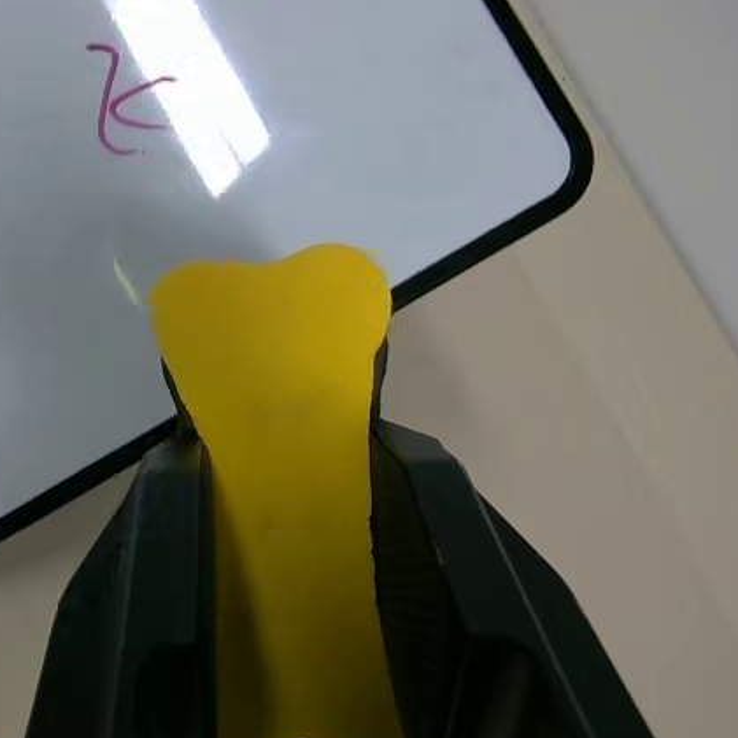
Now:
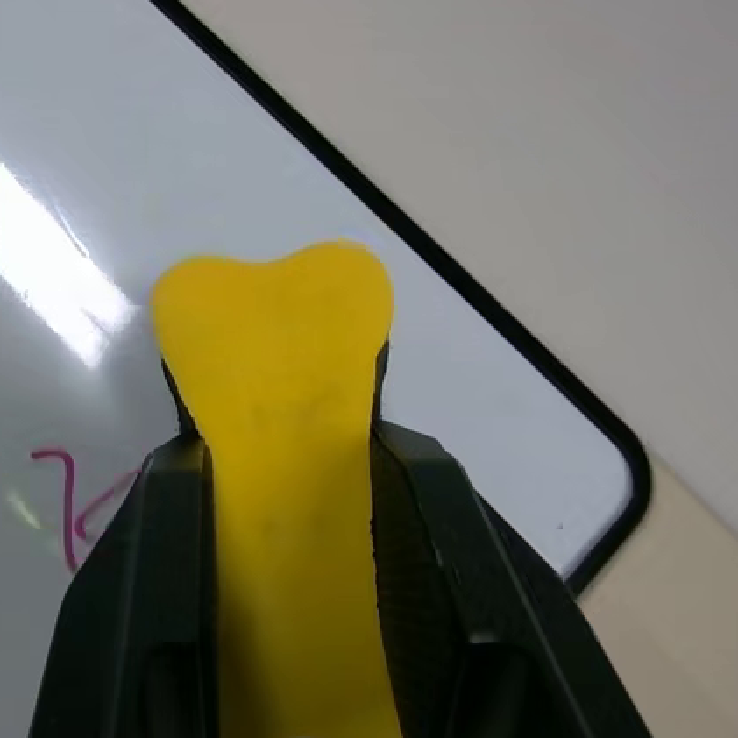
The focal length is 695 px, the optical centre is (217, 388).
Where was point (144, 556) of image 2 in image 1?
on the gripper
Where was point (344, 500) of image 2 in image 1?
moved
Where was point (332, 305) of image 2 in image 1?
moved
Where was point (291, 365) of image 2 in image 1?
moved
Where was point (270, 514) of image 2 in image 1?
moved
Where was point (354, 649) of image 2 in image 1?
moved
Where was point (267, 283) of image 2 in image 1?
moved
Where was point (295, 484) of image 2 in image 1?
moved
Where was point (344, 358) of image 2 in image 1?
moved
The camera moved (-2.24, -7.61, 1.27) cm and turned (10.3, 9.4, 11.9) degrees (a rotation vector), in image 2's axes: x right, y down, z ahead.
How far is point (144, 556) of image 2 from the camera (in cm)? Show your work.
Same point in image 1: it moves with the camera, so can't triangulate
Estimated depth ≈ 6.8 cm
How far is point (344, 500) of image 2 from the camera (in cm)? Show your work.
Same point in image 1: it moved, so can't triangulate
Estimated depth ≈ 9.1 cm
